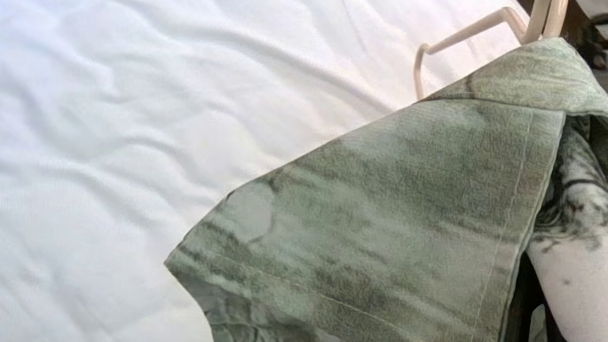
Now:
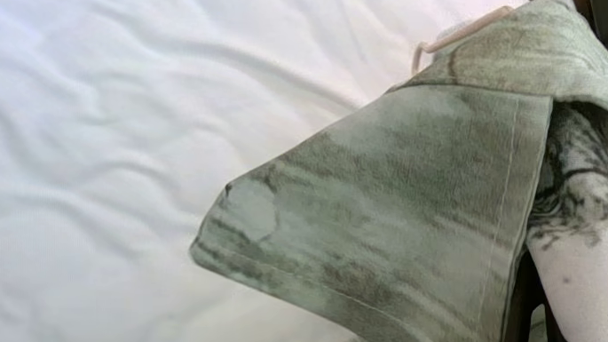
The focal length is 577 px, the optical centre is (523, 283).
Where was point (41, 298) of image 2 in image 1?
[62, 262]
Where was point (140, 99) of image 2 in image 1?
[154, 79]
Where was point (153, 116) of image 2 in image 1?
[166, 96]
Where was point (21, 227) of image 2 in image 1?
[43, 196]
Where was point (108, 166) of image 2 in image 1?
[125, 141]
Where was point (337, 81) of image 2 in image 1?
[340, 67]
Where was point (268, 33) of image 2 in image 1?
[274, 22]
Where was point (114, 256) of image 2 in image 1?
[131, 224]
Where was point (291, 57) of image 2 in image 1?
[296, 44]
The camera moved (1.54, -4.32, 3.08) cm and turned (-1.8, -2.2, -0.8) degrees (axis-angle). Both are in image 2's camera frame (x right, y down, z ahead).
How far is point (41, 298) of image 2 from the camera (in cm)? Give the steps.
In image 1: (62, 262)
Lens distortion: too large to triangulate
Depth ≈ 39.7 cm
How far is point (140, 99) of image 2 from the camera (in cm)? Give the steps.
In image 1: (154, 79)
Lens distortion: small
With the camera's turn undone = (154, 79) rotated by (1.8, 2.2, 0.8) degrees = (183, 58)
Parallax in x = 183 - 140 = 43 px
Pixels from centre = 183 - 523 = -340 px
Depth = (focal length · move right - pixels from centre · move ahead) / parallax = (577 · 1.54 - (-340) · 3.08) / 43 = (888.58 - (-1047.2)) / 43 = 1935.78 / 43 = 45.0 cm
